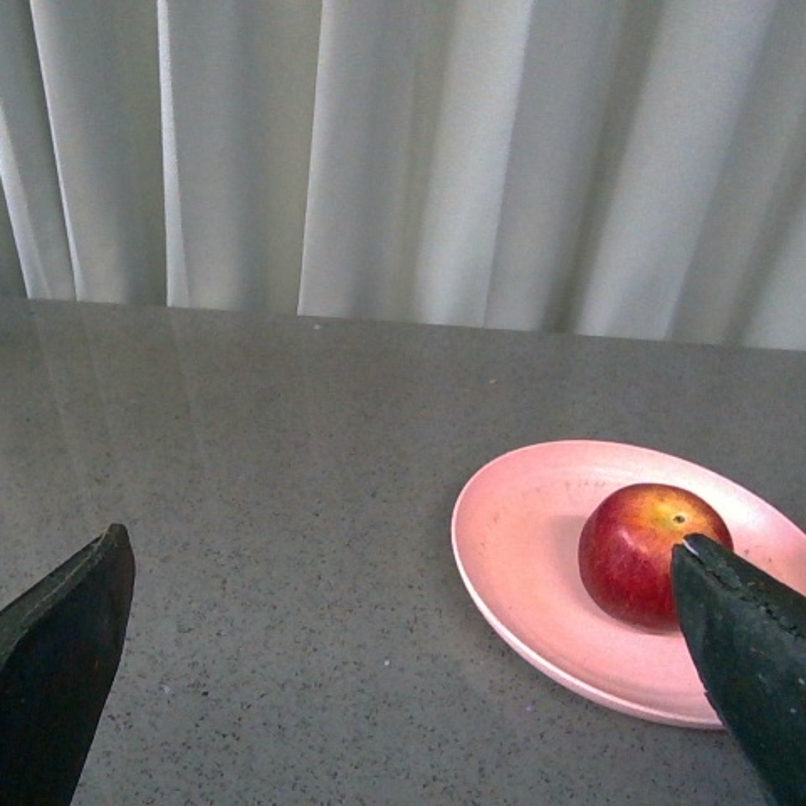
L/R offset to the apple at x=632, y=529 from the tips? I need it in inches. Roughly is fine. 6 inches to the right
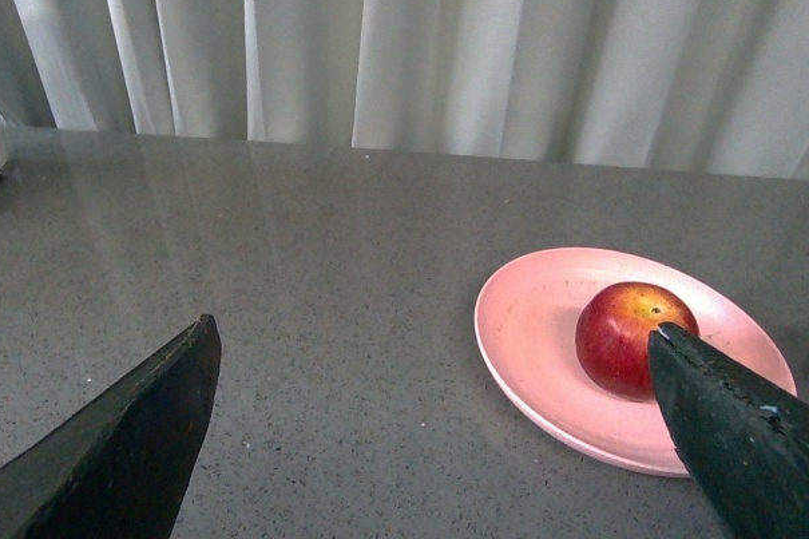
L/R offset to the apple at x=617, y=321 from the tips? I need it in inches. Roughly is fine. 6 inches to the right
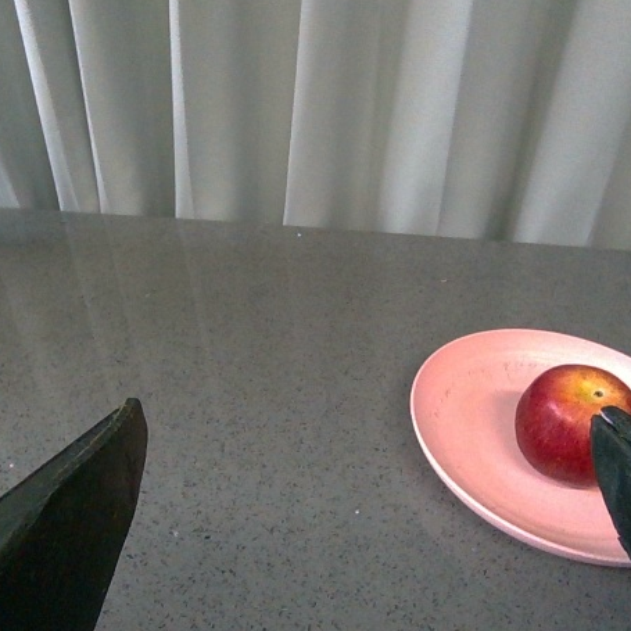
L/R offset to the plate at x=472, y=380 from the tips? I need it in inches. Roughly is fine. 5 inches to the right
